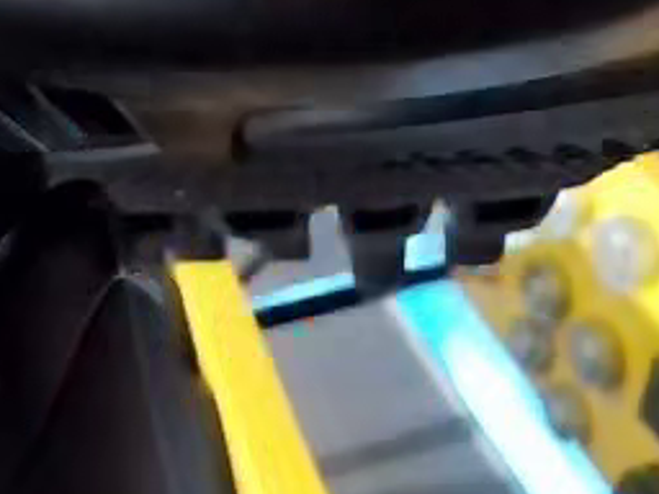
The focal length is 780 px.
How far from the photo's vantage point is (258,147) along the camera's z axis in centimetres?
7.1

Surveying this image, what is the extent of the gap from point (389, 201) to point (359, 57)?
21 millimetres

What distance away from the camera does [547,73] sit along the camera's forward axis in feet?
0.216

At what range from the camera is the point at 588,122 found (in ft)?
0.243

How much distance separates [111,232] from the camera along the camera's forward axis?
0.069 m

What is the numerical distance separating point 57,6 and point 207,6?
0.010 meters

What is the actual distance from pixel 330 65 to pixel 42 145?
2.6 cm

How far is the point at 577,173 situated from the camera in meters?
0.083

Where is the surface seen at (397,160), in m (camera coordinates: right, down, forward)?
(0.006, -0.008, 0.075)

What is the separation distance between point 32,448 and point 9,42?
0.030 m

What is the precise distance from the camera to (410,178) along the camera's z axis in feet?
0.250

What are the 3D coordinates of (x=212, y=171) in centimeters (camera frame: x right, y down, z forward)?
(-1.1, -0.7, 7.2)

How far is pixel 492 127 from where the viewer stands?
2.82 inches

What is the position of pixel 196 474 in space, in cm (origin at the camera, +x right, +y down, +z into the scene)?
(-1.3, 2.3, 7.6)

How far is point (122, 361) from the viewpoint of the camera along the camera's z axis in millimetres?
67

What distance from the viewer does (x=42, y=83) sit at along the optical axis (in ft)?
0.202
